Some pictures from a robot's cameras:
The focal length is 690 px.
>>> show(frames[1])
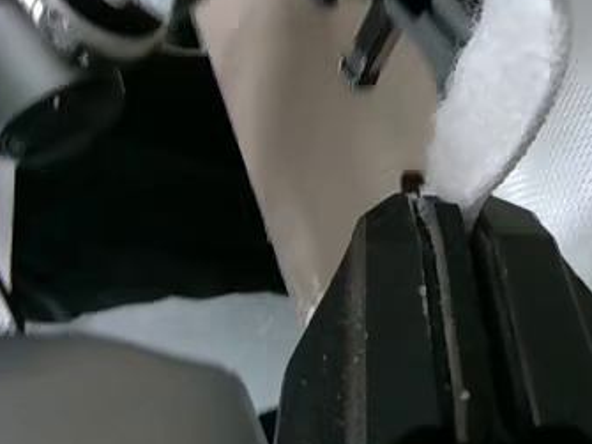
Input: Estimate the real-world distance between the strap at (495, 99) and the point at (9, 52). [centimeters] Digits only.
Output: 27.1
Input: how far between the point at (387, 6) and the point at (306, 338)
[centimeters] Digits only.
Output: 13.4
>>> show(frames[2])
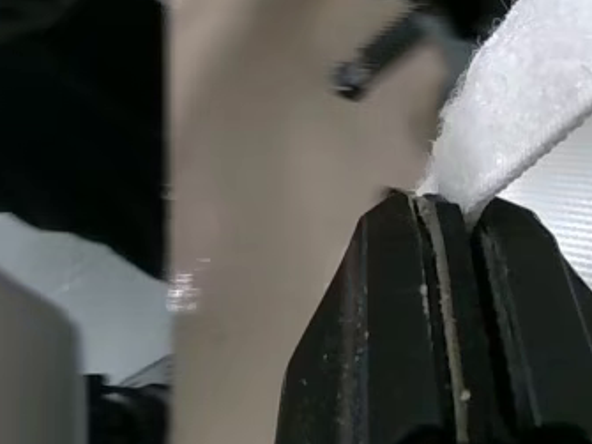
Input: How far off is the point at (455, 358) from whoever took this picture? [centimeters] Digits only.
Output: 6.2
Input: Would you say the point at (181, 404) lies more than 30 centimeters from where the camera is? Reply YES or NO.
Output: NO
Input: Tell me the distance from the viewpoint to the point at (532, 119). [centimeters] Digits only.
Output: 6.9
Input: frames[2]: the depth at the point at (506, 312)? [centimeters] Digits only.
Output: 6.5
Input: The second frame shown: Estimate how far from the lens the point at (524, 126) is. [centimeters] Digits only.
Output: 7.0
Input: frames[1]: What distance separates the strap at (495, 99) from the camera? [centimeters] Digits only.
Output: 7.5
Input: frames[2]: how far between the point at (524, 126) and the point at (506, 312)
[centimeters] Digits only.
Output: 2.0
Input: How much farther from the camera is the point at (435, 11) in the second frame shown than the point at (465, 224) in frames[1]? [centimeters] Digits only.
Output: 9.7
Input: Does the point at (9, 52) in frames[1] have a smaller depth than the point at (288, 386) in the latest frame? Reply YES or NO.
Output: NO
